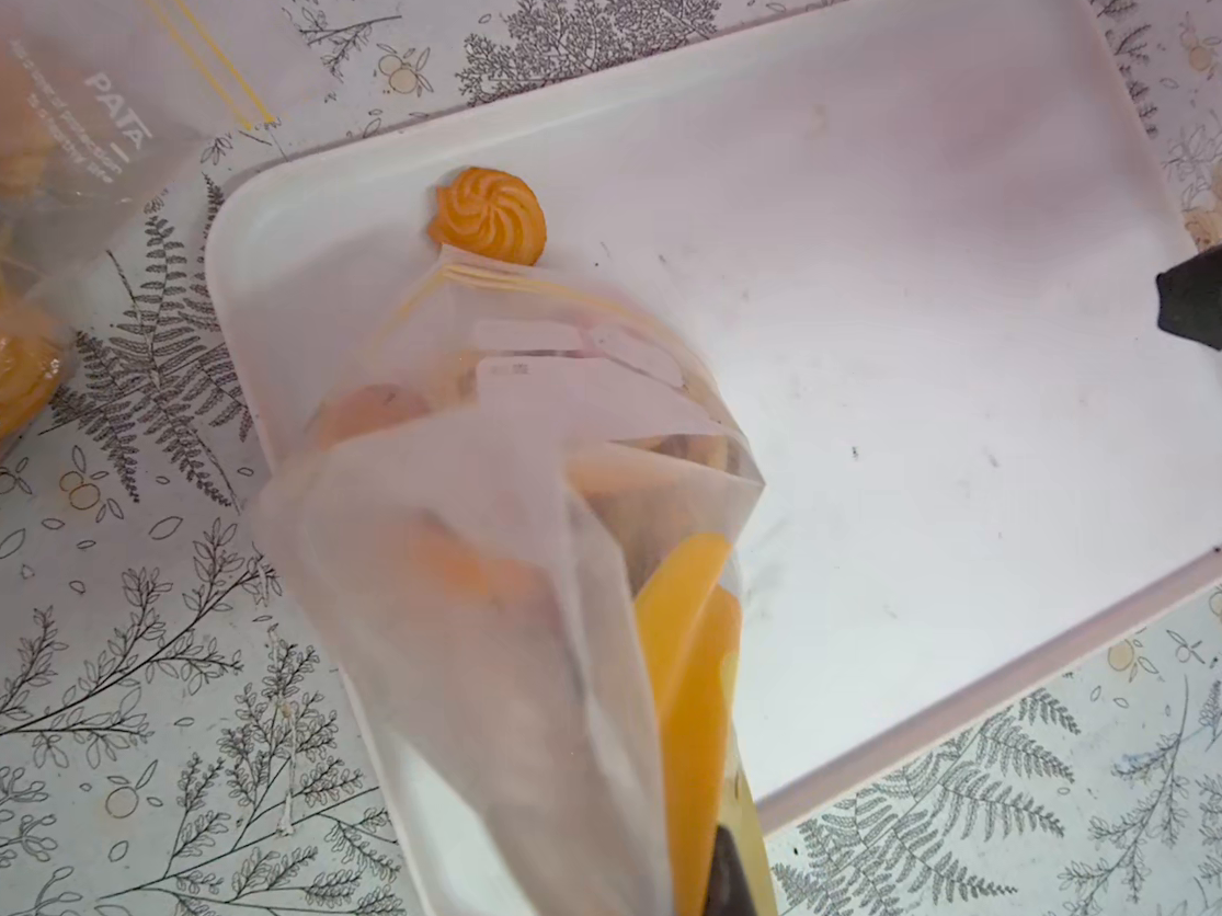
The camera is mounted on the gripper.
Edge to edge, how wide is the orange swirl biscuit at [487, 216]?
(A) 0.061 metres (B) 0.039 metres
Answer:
B
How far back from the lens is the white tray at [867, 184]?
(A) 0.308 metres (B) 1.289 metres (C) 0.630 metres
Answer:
A
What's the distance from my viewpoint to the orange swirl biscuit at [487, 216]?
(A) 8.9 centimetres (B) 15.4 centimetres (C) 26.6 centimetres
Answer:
C
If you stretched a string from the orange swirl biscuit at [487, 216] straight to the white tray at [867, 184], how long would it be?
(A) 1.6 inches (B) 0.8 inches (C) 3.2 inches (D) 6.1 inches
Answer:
D
